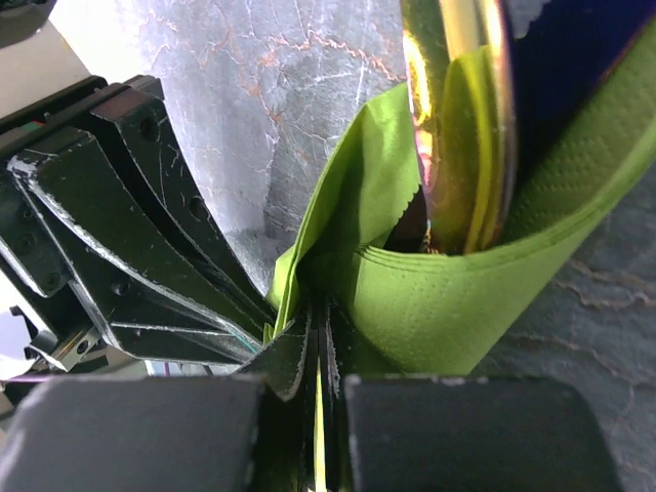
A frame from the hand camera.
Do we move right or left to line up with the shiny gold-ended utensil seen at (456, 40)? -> right
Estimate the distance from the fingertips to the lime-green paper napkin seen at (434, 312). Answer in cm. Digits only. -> 7.1
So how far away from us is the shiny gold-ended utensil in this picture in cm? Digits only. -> 6.8
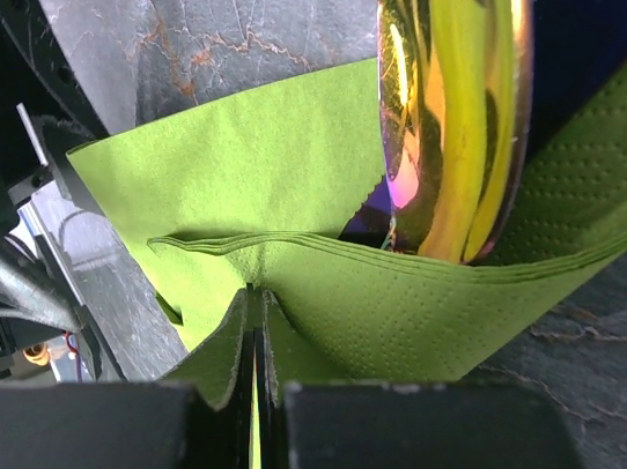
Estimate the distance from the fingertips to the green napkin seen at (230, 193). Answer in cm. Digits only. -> 3.6
